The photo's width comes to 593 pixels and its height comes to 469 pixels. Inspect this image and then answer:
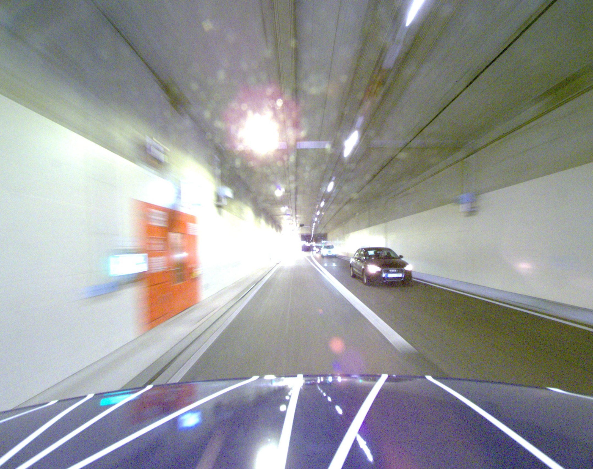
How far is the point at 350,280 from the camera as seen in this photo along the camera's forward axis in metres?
11.4

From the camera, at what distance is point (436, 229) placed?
35.9ft

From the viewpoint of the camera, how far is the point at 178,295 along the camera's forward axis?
19.3 ft

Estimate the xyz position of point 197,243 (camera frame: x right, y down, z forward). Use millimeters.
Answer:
(-2781, 257, 7105)

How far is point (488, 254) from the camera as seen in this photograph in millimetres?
7814

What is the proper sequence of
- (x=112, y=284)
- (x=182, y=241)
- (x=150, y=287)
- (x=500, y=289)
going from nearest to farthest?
(x=112, y=284)
(x=150, y=287)
(x=182, y=241)
(x=500, y=289)

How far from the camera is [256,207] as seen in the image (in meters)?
18.0

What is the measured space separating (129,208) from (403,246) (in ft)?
44.7

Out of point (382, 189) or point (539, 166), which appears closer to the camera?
point (539, 166)

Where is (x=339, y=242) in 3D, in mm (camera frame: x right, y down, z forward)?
(7454, 1366, 43255)

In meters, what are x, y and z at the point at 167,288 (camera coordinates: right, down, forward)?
(-2.78, 1.16, 5.39)

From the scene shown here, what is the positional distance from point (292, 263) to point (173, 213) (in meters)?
18.1

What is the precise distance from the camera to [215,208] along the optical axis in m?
8.56

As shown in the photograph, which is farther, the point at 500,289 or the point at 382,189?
the point at 382,189

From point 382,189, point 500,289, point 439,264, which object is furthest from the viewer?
point 382,189

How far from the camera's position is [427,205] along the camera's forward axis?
1169 cm

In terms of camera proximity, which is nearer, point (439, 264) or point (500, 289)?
point (500, 289)

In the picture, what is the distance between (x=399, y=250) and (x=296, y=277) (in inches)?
265

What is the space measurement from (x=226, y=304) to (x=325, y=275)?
7277 mm

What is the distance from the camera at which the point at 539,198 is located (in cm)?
612

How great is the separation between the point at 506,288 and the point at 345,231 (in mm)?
27941

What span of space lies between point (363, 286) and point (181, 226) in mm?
6732

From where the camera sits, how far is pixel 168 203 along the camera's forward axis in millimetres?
5635
